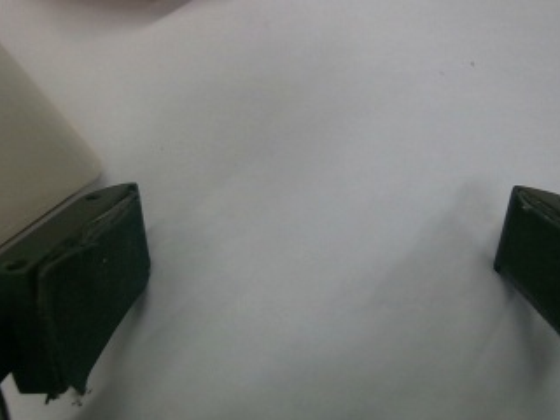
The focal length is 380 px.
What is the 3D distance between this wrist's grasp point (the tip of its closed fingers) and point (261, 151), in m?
0.028

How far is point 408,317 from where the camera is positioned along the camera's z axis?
92 millimetres

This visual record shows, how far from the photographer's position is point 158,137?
115 millimetres

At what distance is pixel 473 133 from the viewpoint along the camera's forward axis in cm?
11.4

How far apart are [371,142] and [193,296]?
67mm

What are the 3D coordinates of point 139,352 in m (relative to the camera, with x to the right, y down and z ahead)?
(-0.032, 0.033, 0.089)

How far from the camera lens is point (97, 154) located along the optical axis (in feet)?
0.369

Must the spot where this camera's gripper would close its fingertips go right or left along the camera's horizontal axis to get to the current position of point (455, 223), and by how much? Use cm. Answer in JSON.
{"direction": "right", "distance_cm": 3.3}

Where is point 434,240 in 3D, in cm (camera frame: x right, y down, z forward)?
(4.2, 0.8, 10.0)

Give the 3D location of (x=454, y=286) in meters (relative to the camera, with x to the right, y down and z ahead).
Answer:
(0.045, 0.020, 0.095)

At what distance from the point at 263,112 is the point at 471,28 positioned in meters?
0.081

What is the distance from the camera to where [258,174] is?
10.9cm

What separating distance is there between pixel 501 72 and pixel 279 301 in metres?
0.106

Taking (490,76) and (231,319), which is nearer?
(231,319)

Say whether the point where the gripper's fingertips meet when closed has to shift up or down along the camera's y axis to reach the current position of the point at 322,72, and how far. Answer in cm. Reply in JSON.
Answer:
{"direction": "up", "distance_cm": 4.7}

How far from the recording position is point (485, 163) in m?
0.110

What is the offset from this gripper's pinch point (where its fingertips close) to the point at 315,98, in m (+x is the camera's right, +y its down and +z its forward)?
(-0.004, -0.037, 0.009)

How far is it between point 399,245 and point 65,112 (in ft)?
0.351

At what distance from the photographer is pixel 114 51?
0.129m

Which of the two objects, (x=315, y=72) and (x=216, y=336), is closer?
(x=216, y=336)

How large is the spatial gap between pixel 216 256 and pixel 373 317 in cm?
4.3

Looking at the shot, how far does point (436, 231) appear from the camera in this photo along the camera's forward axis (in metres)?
0.101

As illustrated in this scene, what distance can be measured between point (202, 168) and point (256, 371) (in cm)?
5.7

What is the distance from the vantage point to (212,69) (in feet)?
0.412
